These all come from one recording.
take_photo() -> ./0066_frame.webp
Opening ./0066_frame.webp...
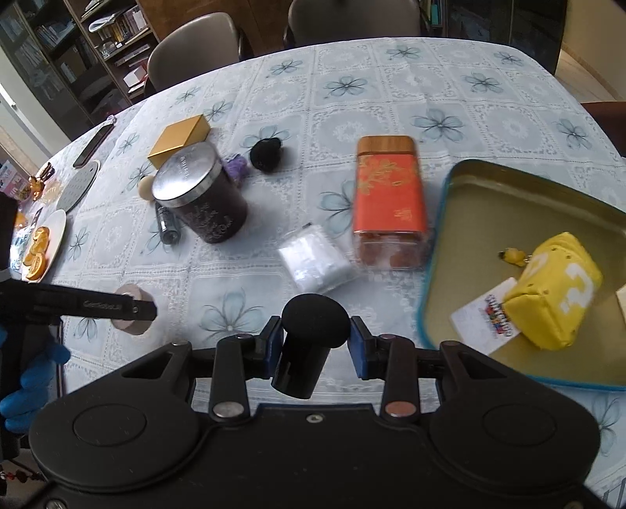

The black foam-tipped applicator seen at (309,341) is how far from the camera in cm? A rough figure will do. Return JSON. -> {"value_cm": 13}
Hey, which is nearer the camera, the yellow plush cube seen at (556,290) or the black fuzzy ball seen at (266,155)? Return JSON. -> {"value": "yellow plush cube"}
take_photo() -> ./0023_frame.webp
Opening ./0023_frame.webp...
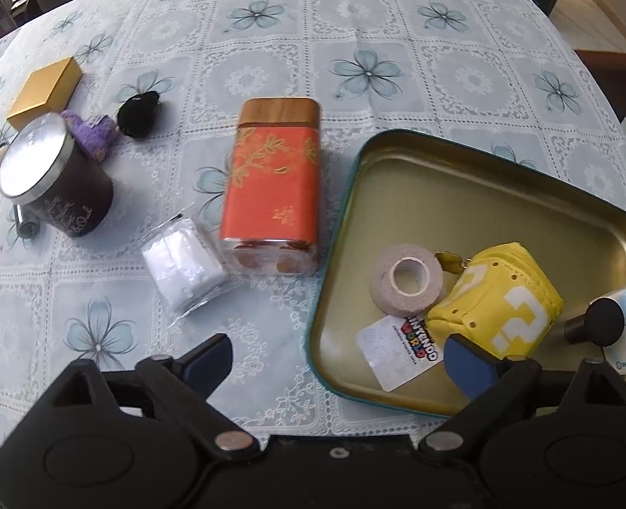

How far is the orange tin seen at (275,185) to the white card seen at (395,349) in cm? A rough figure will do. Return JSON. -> {"value_cm": 14}
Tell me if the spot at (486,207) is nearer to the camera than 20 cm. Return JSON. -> {"value": false}
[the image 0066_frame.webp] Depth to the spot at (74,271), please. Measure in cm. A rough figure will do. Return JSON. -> {"value_cm": 38}
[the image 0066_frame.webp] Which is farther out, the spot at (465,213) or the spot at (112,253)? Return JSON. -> {"value": "spot at (112,253)"}
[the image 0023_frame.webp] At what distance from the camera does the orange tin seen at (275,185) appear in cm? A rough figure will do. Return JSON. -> {"value_cm": 22}
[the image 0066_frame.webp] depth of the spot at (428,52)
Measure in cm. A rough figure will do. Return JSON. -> {"value_cm": 46}
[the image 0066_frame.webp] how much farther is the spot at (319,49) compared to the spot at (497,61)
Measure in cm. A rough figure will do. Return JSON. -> {"value_cm": 12}
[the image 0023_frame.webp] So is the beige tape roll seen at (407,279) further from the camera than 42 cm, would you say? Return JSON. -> {"value": false}
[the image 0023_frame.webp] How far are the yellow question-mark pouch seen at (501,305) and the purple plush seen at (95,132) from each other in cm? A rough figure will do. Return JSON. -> {"value_cm": 37}
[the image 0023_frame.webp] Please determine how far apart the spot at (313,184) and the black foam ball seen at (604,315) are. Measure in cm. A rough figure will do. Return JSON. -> {"value_cm": 24}
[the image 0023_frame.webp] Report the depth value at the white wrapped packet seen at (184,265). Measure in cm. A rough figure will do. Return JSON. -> {"value_cm": 24}
